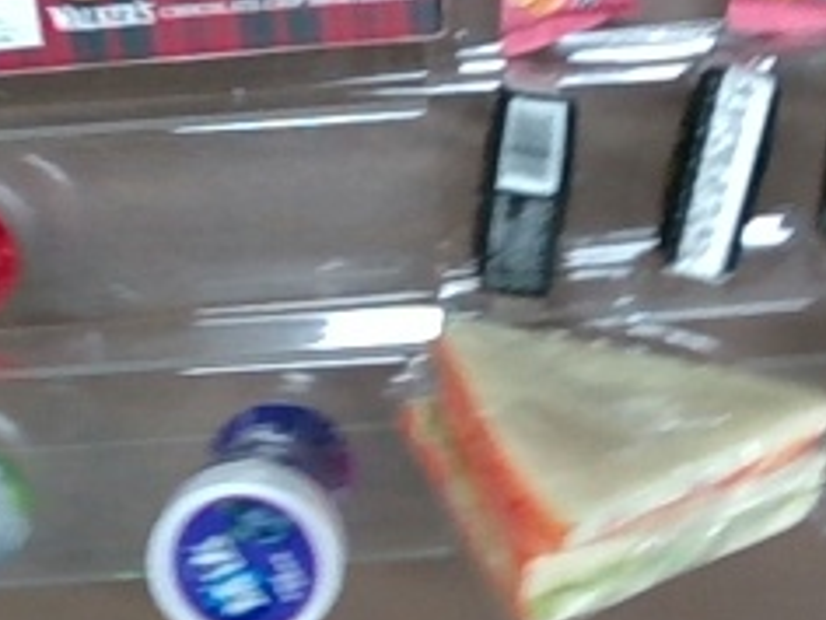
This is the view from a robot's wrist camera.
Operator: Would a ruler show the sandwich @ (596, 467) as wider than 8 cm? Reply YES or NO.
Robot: YES
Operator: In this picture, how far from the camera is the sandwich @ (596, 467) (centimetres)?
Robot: 38.9 cm
